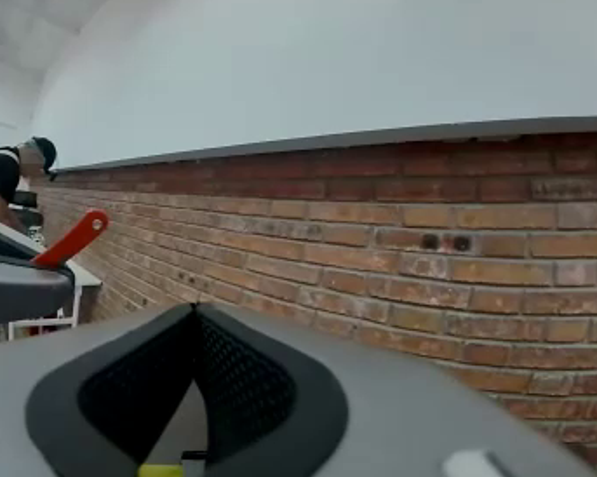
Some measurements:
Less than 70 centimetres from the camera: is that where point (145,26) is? no
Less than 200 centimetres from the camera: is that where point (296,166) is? yes
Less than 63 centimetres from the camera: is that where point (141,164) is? no
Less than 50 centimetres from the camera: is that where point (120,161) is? no
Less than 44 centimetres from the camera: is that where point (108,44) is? no
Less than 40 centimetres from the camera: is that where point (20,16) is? no
